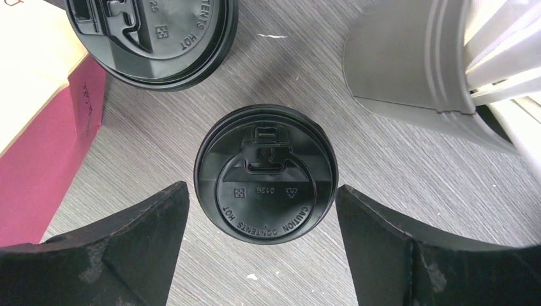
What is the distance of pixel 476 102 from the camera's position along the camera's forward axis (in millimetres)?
99

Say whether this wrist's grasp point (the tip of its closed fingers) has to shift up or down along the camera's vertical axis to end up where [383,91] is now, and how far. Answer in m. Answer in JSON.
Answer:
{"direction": "up", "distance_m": 0.058}

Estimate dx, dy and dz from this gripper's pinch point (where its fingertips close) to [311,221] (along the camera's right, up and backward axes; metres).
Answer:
(0.030, -0.022, -0.018)

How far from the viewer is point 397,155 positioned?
0.26 m

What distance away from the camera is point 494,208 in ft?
0.90

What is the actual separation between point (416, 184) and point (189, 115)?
0.23 metres

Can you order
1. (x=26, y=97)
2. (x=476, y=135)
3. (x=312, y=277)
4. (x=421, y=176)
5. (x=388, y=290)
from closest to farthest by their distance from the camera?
(x=388, y=290)
(x=476, y=135)
(x=26, y=97)
(x=421, y=176)
(x=312, y=277)

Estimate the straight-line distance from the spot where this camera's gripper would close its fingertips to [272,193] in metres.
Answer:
0.01

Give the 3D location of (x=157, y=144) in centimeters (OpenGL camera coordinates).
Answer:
(-10.4, 1.1, -26.2)

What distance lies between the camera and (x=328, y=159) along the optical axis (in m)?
0.16

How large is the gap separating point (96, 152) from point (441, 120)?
0.925ft

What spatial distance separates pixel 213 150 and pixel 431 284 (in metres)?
0.12

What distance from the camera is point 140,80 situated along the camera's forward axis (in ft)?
0.49

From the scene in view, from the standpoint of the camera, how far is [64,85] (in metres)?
0.15

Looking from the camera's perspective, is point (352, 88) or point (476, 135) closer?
point (476, 135)

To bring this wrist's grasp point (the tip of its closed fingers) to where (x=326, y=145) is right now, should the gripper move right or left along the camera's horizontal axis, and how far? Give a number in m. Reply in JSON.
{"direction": "right", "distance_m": 0.037}

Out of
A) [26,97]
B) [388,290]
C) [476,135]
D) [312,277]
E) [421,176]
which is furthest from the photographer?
[312,277]

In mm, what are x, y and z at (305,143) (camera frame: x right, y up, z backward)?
(21, 7, -155)

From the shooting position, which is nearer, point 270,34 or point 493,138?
point 493,138

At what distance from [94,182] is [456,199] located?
14.16 inches

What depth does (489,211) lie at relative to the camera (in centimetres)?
27.4

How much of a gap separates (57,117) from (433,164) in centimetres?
30.1

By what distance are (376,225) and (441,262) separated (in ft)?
0.12

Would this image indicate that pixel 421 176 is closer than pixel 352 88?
No

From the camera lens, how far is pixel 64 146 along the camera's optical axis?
181mm

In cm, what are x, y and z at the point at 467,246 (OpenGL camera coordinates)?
(5.0, -2.2, -6.8)

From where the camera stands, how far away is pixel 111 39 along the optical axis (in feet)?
0.46
